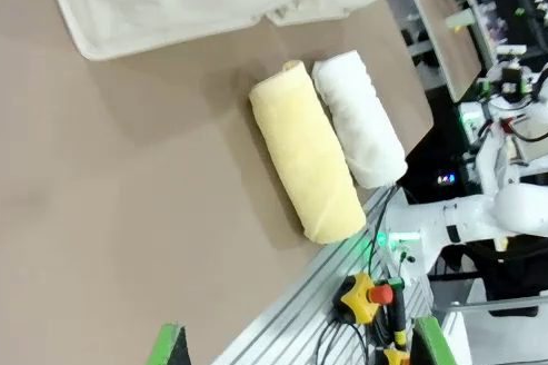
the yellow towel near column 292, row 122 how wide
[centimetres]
Around 7.8 centimetres, I'd say.
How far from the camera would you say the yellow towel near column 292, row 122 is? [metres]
0.448 metres from the camera.
